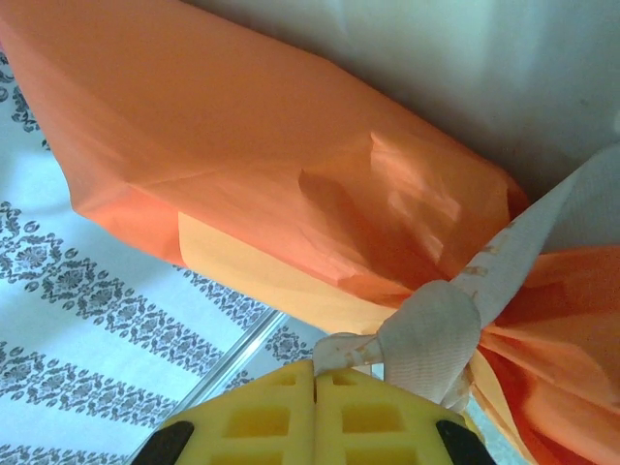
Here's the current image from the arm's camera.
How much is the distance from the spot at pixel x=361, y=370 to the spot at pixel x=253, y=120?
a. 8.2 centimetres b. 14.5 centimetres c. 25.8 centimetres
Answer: a
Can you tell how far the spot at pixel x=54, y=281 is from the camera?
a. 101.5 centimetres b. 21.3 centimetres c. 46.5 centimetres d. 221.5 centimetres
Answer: c
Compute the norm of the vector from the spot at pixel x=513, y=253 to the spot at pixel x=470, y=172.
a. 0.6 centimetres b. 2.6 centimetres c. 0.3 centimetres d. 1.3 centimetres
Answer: b
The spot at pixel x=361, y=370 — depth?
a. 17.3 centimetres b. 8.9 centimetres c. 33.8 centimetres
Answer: b
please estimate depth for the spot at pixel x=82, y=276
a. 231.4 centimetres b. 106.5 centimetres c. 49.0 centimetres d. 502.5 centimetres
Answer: c
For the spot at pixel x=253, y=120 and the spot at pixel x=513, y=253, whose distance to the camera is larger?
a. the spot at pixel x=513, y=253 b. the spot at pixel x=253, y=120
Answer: b
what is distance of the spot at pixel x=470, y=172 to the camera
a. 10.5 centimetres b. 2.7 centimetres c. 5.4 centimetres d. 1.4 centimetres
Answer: a
